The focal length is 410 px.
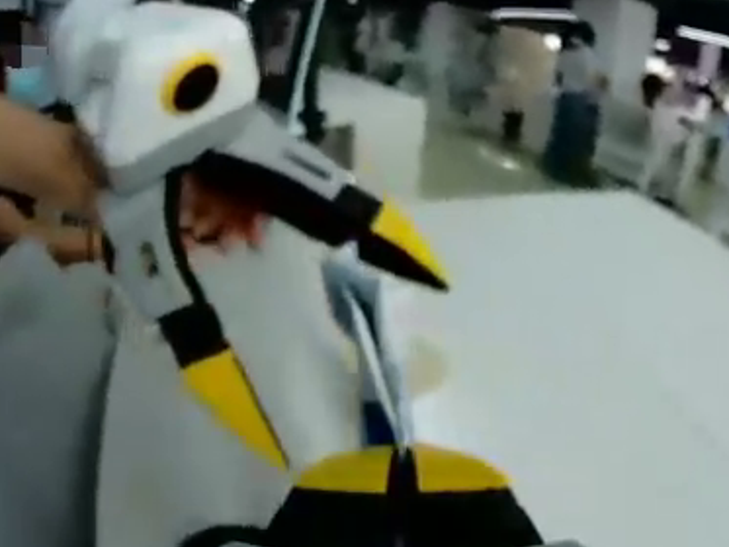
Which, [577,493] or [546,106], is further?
[546,106]

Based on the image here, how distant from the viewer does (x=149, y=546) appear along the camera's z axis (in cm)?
23.1

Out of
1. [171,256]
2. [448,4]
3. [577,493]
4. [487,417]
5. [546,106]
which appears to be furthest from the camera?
[448,4]

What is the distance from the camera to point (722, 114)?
3.043 meters

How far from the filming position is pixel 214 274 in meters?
0.554

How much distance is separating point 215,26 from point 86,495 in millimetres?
376

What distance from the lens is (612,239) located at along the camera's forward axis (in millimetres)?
701

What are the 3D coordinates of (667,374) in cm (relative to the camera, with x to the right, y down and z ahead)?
(35.9, 12.4, 39.1)

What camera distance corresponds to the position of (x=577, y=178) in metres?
2.991

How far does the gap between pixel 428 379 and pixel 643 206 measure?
36.15 inches

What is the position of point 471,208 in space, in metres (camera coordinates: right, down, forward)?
(0.211, -0.129, 0.792)

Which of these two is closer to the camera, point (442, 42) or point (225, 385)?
point (225, 385)

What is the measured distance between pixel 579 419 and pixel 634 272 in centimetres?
37.4

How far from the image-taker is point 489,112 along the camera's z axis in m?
4.742

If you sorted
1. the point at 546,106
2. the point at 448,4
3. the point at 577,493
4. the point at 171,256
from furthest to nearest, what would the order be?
the point at 448,4, the point at 546,106, the point at 577,493, the point at 171,256

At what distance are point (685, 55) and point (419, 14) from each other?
348.8 centimetres

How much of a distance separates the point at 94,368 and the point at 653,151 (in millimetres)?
2822

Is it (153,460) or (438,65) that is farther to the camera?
(438,65)

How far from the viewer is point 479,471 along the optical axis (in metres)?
0.093

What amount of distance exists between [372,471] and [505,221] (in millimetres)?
712

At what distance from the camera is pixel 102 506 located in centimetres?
25.0

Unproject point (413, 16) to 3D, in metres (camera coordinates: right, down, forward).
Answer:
(0.584, -3.365, 4.671)

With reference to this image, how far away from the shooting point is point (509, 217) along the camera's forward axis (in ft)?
2.501
